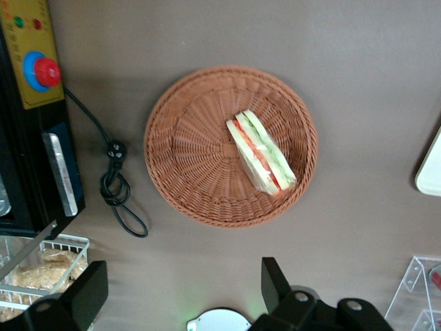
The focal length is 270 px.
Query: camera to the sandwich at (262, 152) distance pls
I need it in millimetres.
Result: around 410 mm
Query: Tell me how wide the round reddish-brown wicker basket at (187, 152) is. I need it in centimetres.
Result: around 28.9 cm
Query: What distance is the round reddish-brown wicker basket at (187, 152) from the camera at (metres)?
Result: around 0.497 m
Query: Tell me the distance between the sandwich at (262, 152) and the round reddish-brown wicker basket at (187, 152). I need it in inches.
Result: around 6.0 in
